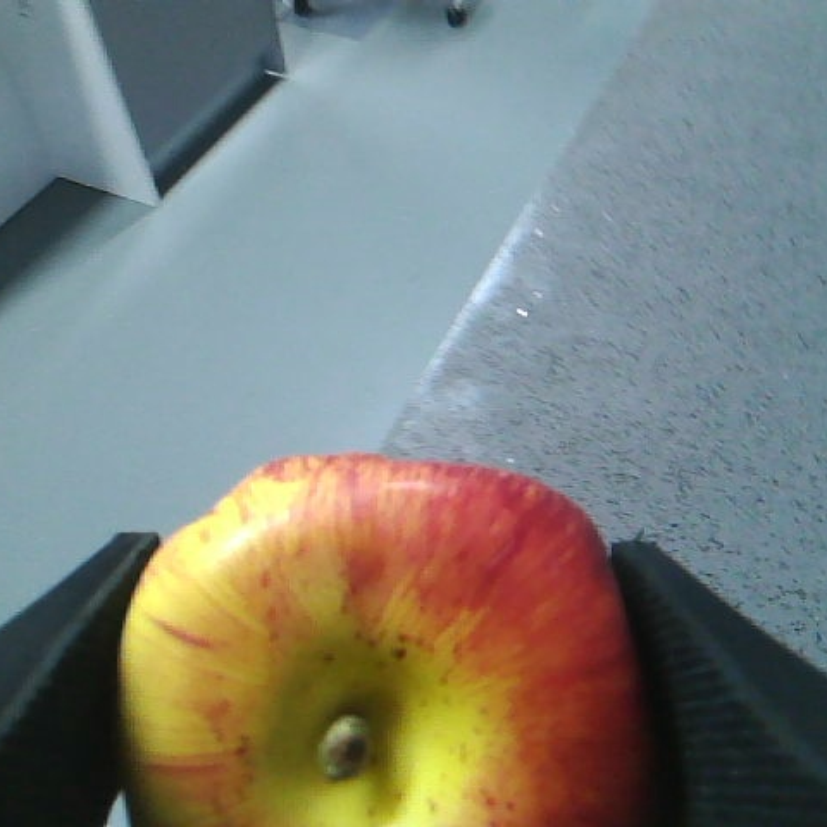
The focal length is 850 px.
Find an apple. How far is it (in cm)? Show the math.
Pixel: (376, 641)
Edge pixels: (123, 640), (631, 640)
Size in pixels = 631 - 123 = 508 px
Actual size ≈ 5.8 cm
Distance = focal length * actual size / size in pixels = 850 * 5.8 / 508 = 9.7 cm
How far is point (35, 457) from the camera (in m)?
1.606
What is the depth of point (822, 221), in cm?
63.4
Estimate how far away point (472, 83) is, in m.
2.288
